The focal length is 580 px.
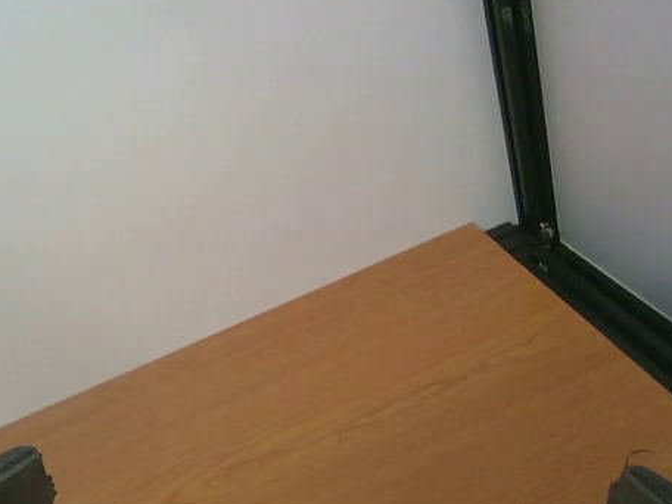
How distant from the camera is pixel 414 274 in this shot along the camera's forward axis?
1.859ft

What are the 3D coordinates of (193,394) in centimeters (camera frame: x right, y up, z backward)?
(-12.9, -13.0, -51.7)

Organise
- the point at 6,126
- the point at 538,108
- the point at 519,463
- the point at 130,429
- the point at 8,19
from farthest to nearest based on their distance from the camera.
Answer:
1. the point at 538,108
2. the point at 130,429
3. the point at 6,126
4. the point at 8,19
5. the point at 519,463

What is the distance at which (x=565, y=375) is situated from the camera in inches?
15.88

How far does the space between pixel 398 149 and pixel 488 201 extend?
122mm

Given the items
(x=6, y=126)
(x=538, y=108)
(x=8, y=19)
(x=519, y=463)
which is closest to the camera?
(x=519, y=463)

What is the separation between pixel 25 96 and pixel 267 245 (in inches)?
9.37

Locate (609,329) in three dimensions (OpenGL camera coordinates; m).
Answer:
(0.220, -0.062, -0.462)

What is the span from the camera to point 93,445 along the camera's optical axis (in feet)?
1.637

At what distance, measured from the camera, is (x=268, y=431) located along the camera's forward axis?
44.7cm

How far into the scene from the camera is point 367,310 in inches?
21.29

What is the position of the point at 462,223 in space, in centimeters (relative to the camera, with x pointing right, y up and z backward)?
(13.2, 3.0, -61.3)

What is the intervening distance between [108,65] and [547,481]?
433mm

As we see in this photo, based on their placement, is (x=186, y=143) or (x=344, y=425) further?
(x=186, y=143)

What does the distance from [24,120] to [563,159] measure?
0.472 meters

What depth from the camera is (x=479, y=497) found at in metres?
0.344

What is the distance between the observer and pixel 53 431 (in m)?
0.537

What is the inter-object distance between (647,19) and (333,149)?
10.34 inches

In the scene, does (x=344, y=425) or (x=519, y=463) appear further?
(x=344, y=425)

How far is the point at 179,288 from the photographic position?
1.832 feet

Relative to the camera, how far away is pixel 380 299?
54.9 cm

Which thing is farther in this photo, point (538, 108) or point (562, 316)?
point (538, 108)

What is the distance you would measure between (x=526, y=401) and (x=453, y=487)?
83mm
